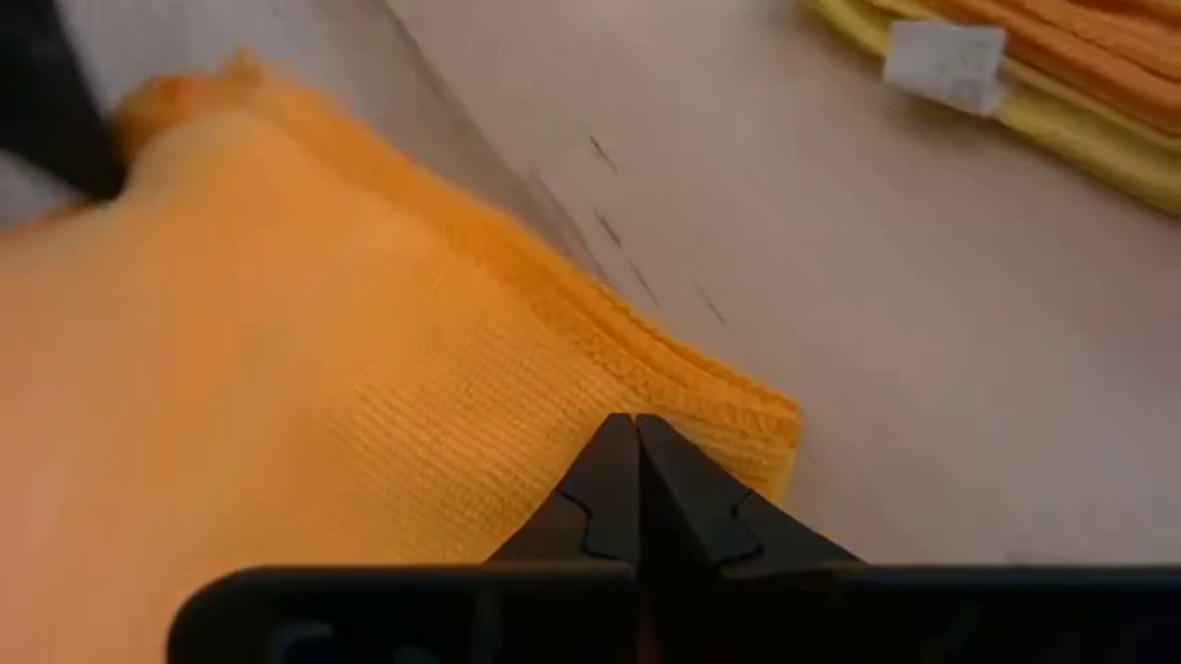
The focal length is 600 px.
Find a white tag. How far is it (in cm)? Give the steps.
Location: (945, 56)
Endpoints: (887, 60), (995, 72)
Apparent span = sqrt((995 - 887)^2 + (72 - 60)^2) = 109 px
True span ≈ 2.0 cm
Distance from the camera = focal length * true span / apparent span = 600 * 2.0 / 109 = 11.0 cm
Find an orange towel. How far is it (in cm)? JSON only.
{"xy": [1100, 43], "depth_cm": 10.6}
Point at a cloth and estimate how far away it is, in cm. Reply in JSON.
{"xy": [318, 369], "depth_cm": 13.0}
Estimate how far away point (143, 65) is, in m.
0.19
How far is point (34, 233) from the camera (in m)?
0.16
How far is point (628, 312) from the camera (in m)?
0.12
